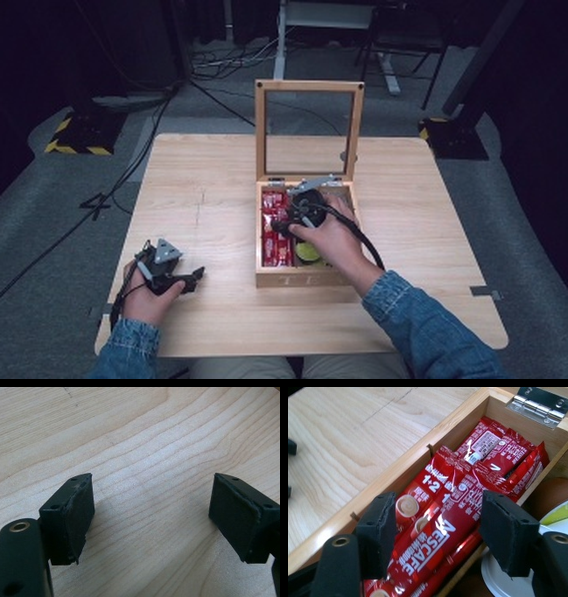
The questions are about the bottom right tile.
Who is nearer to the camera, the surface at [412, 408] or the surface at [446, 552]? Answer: surface at [446, 552]
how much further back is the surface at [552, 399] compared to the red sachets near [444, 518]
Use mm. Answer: 23
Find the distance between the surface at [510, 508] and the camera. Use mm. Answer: 77
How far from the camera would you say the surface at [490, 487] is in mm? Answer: 103
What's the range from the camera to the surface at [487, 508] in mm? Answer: 87
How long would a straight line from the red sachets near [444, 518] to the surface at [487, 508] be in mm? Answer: 33
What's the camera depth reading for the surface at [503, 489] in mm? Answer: 99
